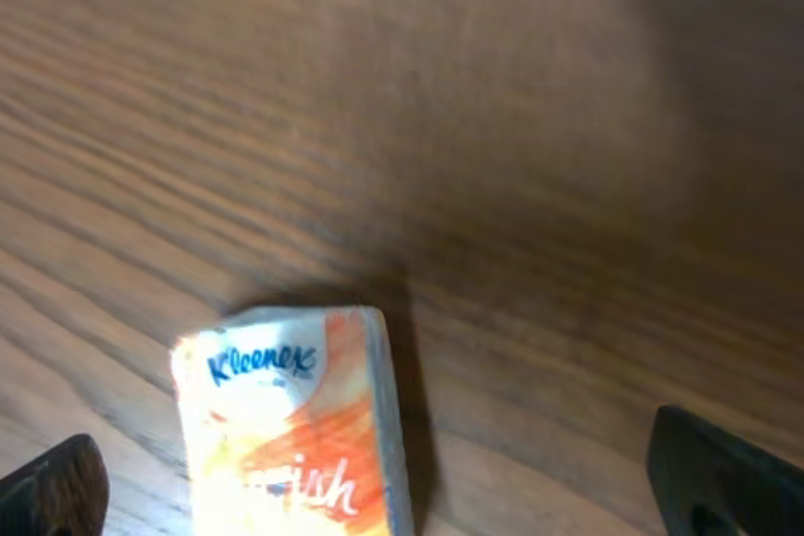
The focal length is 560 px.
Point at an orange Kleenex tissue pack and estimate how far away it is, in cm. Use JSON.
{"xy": [283, 374], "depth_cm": 13.9}
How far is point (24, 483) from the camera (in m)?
0.077
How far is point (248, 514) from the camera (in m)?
0.136
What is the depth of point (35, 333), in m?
0.178
